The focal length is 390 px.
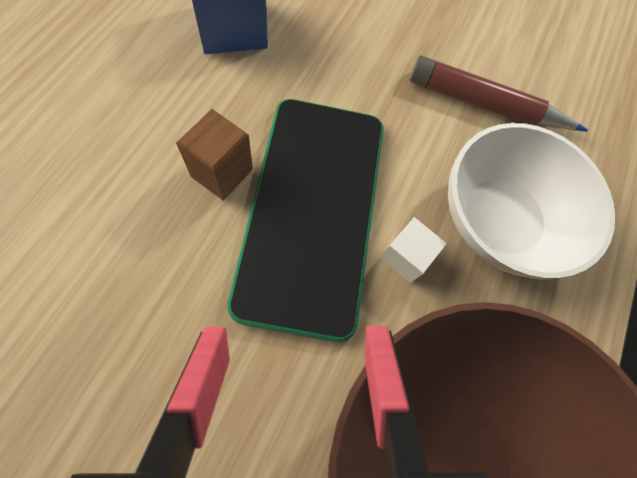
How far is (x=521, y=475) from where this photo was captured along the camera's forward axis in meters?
0.204

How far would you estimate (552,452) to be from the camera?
0.202 meters

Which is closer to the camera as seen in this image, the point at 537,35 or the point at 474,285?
the point at 474,285

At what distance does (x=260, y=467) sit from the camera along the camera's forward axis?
199mm

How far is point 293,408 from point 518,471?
4.78 inches

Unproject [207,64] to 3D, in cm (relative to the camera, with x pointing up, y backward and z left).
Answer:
(12.2, -27.6, 7.8)

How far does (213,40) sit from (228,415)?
0.779ft

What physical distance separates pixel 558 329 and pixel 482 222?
0.089 metres

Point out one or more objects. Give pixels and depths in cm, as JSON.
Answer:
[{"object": "cube", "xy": [413, 250], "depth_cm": 22.0}, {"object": "marker", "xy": [489, 95], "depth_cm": 27.1}, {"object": "bowl", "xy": [500, 399], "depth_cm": 21.4}, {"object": "block", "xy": [216, 153], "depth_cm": 20.8}, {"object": "phone", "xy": [310, 223], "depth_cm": 23.5}]

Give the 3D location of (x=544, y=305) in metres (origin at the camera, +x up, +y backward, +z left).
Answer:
(-0.041, -0.242, -0.139)

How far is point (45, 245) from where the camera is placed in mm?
224

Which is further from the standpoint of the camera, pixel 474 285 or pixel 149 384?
pixel 474 285

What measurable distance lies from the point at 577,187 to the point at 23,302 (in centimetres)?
33.1

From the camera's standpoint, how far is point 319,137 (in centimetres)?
25.6

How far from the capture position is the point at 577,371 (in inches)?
7.46

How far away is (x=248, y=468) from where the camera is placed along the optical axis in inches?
7.79

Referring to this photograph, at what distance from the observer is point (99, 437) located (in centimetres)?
19.6

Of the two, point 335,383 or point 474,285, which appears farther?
point 474,285
